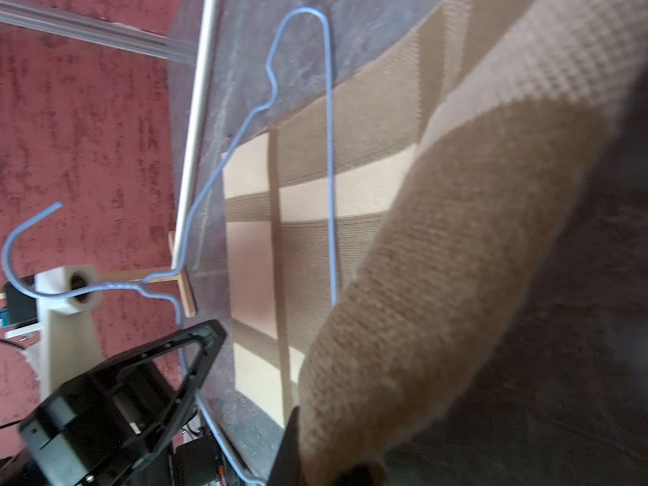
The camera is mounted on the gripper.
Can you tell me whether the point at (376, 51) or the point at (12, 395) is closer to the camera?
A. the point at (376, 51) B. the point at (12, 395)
A. the point at (376, 51)
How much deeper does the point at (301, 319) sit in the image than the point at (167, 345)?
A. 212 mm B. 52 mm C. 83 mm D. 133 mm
C. 83 mm
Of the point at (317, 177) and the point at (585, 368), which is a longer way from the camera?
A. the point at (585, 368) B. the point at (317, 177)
B. the point at (317, 177)
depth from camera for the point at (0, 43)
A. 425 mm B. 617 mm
B. 617 mm
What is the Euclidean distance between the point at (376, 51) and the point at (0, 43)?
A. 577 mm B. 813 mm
B. 813 mm
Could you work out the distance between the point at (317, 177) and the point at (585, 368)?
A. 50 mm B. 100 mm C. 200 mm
C. 200 mm
